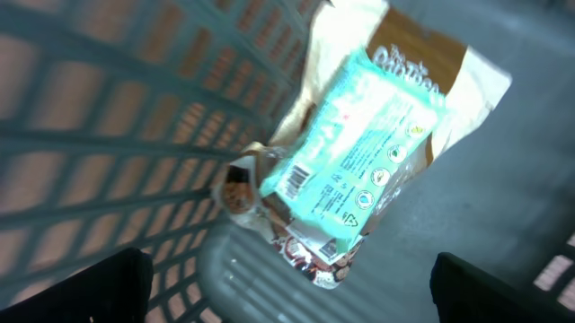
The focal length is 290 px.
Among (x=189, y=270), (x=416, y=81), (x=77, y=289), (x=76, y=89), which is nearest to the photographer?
(x=77, y=289)

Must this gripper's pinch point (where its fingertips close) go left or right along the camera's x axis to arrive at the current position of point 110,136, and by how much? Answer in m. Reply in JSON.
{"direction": "left", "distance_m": 0.078}

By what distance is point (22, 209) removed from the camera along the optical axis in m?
0.113

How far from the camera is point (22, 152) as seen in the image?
10.2 cm

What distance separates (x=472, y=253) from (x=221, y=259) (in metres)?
0.222

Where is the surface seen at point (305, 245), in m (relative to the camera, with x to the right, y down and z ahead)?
(0.014, 0.068, 0.238)

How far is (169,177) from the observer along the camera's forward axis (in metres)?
0.179

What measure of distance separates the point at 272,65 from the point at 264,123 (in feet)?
0.173

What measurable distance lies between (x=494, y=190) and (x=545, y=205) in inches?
1.41

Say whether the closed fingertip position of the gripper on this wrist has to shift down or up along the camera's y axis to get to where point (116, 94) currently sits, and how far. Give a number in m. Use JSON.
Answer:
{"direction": "up", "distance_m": 0.062}

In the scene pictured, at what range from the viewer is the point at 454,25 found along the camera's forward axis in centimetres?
23.2

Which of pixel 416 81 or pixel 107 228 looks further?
pixel 416 81

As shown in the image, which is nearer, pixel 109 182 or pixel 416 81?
pixel 109 182

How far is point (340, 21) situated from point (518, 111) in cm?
15.4

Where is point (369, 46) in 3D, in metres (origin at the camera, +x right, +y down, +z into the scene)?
(0.058, -0.084, 0.209)

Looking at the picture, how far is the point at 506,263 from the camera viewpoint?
22.7 centimetres

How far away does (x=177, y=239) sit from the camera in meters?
0.232

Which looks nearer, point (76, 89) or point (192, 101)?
point (76, 89)

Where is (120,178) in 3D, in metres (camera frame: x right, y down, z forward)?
(-0.085, 0.008, 0.147)

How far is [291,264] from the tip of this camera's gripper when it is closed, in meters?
0.161

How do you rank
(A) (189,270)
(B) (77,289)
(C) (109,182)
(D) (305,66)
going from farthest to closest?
(A) (189,270), (D) (305,66), (C) (109,182), (B) (77,289)

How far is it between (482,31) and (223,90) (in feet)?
0.681

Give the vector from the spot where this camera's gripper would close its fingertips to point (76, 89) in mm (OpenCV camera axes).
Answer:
(-76, -60, 10)

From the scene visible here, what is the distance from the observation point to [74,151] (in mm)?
118

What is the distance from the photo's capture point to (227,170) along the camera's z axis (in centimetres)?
23.6

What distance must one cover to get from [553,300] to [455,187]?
0.092 meters

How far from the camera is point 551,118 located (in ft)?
0.713
